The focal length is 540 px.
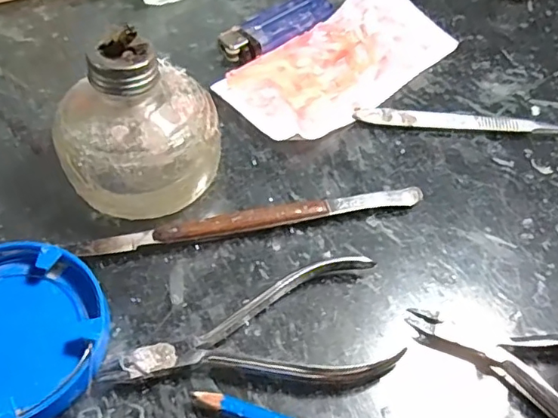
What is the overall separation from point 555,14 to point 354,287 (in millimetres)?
257

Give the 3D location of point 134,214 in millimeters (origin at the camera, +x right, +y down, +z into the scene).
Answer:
(-69, 3, 262)

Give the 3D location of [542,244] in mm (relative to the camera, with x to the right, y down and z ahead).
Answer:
(129, 18, 264)

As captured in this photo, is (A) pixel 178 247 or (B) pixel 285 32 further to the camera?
(B) pixel 285 32

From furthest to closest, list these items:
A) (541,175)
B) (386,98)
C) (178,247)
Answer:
1. (386,98)
2. (541,175)
3. (178,247)

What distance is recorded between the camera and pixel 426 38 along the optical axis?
13.48 inches

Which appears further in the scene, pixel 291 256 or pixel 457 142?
pixel 457 142

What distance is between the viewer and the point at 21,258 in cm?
24.7

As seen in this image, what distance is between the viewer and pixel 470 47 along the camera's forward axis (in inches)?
13.64

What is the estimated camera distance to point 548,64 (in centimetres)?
33.8

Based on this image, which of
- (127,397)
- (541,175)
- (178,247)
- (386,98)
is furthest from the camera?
(386,98)

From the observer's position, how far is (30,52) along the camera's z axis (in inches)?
13.25

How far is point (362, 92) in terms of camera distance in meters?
0.32

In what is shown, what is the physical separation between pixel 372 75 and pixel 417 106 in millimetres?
33

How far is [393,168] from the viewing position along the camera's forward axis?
290 mm

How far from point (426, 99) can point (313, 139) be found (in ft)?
0.25

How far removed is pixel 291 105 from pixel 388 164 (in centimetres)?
6.6

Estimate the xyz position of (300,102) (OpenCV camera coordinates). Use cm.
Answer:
(1.2, -6.1, 31.2)

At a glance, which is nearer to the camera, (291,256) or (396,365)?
(396,365)

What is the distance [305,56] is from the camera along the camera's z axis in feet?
1.10

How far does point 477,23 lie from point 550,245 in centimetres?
17.2

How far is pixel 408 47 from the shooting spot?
340 millimetres

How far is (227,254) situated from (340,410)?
87 millimetres
